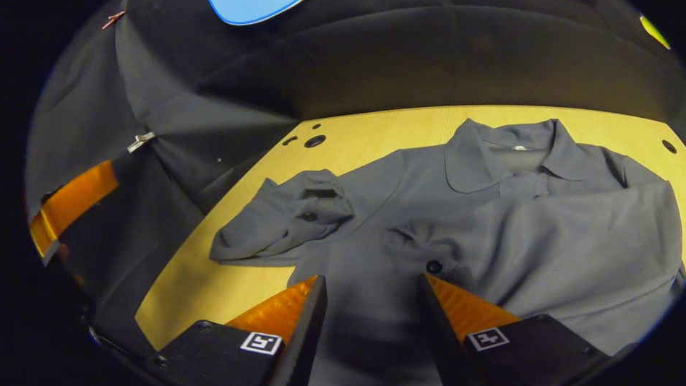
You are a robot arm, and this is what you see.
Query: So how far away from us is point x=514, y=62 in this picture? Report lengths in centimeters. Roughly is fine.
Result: The camera is 27 centimeters from point x=514, y=62.
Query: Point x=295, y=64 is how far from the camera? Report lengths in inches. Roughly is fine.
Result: Somewhere near 17 inches.
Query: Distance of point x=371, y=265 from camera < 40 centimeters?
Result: yep
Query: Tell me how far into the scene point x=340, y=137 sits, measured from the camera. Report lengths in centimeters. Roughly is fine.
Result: Roughly 50 centimeters from the viewpoint.
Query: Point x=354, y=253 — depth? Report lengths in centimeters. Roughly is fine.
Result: 25 centimeters, roughly.
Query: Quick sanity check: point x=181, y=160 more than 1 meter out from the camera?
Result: nope
